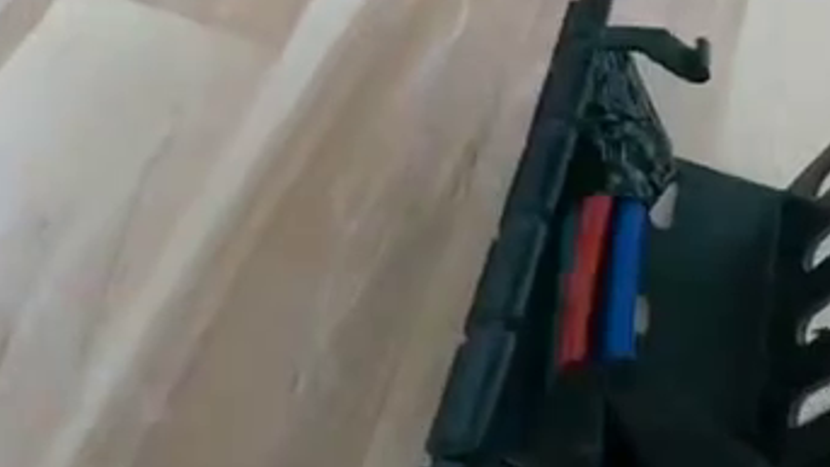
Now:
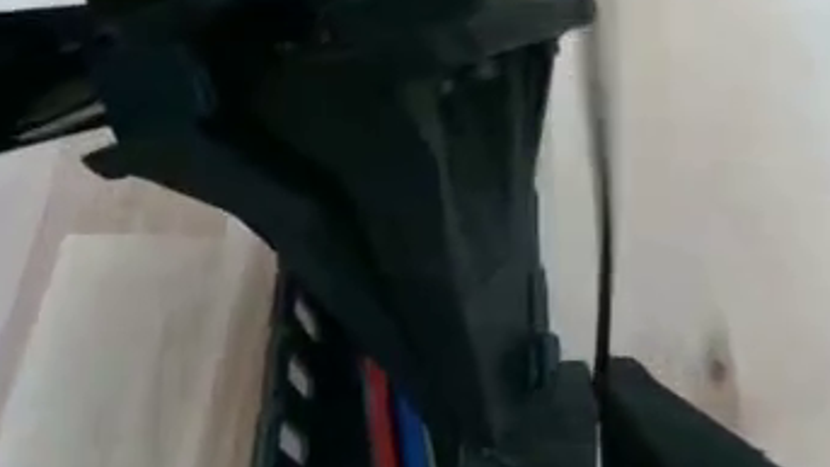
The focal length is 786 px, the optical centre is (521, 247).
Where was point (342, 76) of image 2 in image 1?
moved
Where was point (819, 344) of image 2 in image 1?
out of view
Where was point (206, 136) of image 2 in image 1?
moved
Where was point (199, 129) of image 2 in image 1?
moved
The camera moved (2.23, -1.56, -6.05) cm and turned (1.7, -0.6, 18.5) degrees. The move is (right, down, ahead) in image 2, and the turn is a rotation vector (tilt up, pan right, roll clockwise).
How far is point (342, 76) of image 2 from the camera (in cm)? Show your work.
Same point in image 1: it moved, so can't triangulate
Estimated depth ≈ 11.7 cm
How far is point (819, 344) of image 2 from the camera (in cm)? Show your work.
Same point in image 1: out of view, so can't triangulate
Estimated depth ≈ 19.5 cm
